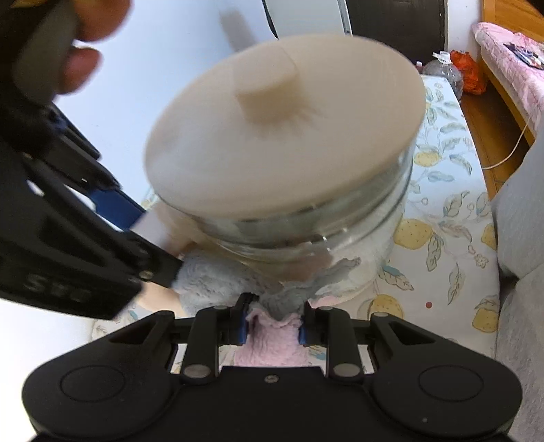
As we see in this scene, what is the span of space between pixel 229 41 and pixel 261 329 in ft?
2.340

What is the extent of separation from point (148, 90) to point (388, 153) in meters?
0.446

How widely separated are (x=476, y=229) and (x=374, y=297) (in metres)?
0.149

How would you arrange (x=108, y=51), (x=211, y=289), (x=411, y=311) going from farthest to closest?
1. (x=108, y=51)
2. (x=411, y=311)
3. (x=211, y=289)

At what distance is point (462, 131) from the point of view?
0.290 meters

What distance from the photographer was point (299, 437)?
0.120ft

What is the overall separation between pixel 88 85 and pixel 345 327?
1.394 feet

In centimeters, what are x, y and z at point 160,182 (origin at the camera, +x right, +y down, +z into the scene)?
(-5.3, -1.9, 11.2)

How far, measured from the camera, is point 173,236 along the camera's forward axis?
13.7 cm

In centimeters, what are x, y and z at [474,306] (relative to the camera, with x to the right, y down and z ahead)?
(20.7, 8.3, 18.8)

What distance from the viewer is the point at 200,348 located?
6.8cm

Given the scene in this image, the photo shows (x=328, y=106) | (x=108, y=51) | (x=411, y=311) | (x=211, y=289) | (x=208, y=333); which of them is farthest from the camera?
(x=108, y=51)

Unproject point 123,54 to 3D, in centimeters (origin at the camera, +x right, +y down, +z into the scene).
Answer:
(-24.6, -28.3, 30.5)

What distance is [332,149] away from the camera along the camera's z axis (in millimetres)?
89

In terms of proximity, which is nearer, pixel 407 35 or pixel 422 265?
pixel 422 265

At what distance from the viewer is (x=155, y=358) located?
0.063 m

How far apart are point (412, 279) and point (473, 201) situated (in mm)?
134

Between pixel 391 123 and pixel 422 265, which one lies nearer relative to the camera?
pixel 391 123

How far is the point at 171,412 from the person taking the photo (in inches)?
1.62

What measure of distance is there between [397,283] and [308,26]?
0.595 m

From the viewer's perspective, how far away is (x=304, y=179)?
0.285ft

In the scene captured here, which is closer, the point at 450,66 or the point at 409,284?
the point at 409,284

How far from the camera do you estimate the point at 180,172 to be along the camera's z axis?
0.110 m
